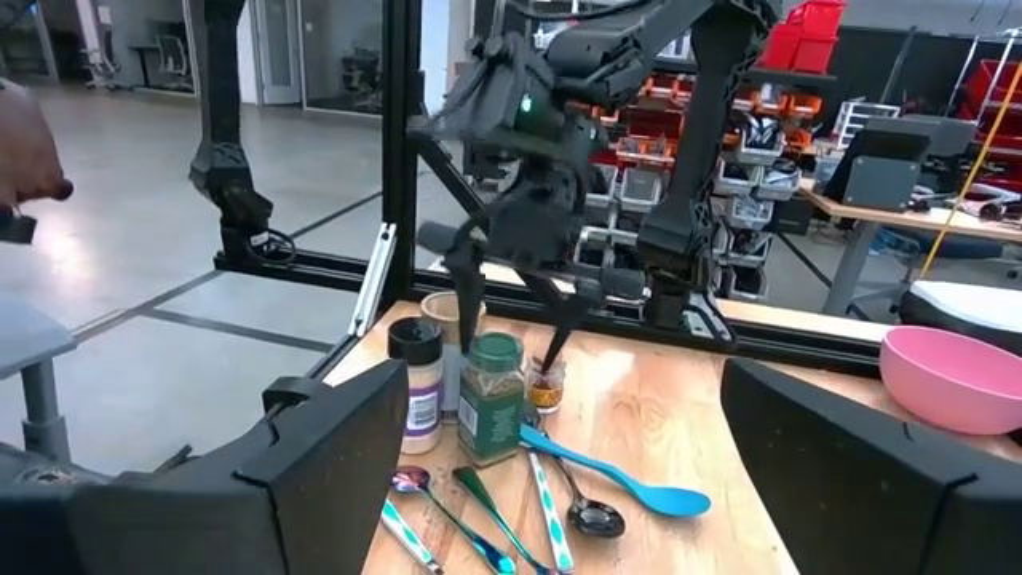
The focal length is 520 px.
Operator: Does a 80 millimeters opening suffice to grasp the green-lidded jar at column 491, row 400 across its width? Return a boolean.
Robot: True
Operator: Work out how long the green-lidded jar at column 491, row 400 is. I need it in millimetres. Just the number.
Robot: 112
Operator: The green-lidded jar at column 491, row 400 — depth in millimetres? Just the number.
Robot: 410
